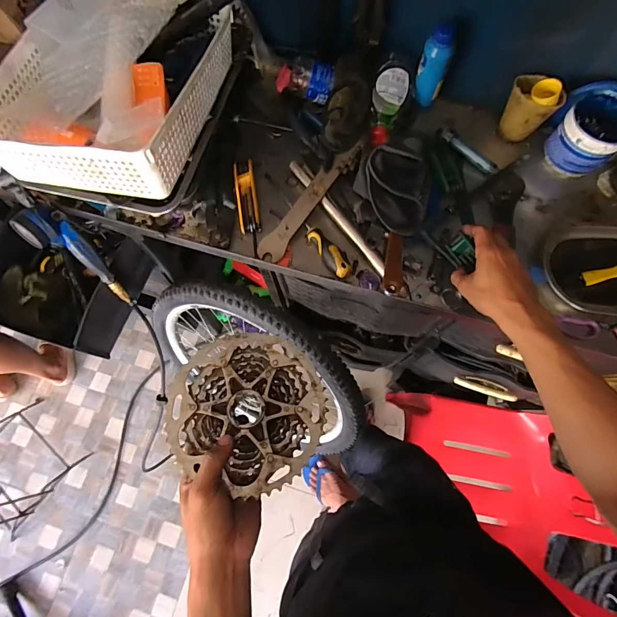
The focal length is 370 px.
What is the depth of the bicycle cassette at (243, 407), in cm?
42.7
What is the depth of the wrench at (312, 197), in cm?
63.5
